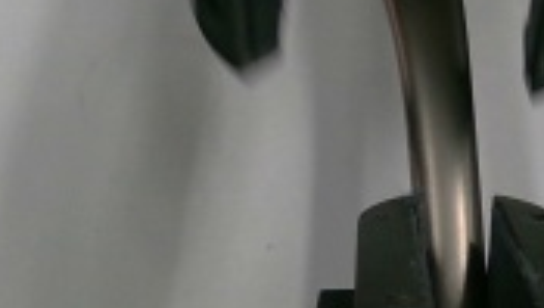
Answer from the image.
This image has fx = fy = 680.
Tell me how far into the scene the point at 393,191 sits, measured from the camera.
~179 mm

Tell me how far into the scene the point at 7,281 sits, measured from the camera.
~179 mm

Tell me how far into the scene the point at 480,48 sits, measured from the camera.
~199 mm

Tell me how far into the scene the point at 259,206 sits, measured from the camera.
~181 mm

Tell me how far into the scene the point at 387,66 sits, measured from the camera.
~199 mm

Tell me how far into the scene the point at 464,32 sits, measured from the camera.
~114 mm

